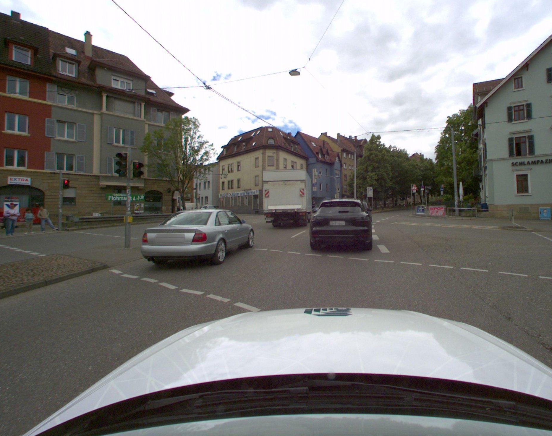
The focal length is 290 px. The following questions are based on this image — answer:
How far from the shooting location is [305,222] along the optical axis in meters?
18.4

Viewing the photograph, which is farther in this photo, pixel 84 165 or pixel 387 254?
pixel 84 165

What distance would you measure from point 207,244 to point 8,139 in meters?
32.5

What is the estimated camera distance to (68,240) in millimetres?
14519

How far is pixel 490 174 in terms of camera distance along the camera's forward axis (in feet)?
80.5

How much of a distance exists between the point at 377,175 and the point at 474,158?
51.2 ft

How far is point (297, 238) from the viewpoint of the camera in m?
12.3

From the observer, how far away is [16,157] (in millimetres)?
30286

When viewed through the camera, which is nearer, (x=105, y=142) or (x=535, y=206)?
(x=535, y=206)

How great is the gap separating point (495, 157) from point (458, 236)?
20.0m

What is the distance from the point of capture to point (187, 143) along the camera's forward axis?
103ft

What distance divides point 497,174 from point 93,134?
4132 centimetres

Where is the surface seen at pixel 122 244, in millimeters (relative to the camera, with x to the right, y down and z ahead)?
(-5637, 946, 12070)

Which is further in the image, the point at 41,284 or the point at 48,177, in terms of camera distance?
the point at 48,177

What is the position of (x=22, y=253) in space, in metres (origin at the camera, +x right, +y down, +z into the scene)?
(-7.90, 1.05, 10.75)

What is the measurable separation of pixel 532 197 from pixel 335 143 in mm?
47317

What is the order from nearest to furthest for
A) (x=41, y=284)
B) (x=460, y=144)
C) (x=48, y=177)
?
1. (x=41, y=284)
2. (x=48, y=177)
3. (x=460, y=144)

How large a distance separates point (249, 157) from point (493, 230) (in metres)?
43.5

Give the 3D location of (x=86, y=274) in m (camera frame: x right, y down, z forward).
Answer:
(-3.94, 1.15, 7.00)

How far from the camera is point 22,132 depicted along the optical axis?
33967 mm

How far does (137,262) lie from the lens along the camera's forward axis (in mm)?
8230

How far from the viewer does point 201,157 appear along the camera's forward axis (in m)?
31.5

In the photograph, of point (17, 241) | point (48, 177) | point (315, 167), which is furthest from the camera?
point (315, 167)
